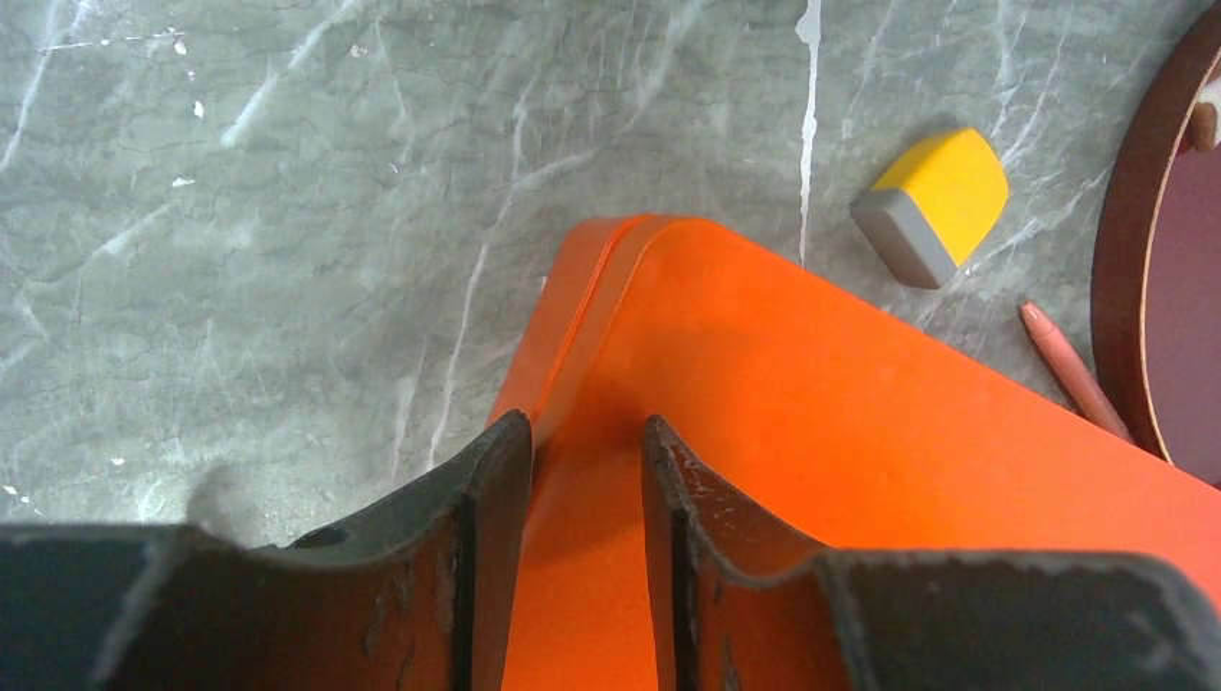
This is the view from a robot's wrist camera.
The estimated width of the small yellow block at (x=926, y=215) is 0.055 metres.
Looking through the camera, the small yellow block at (x=926, y=215) is about 0.226 metres away.
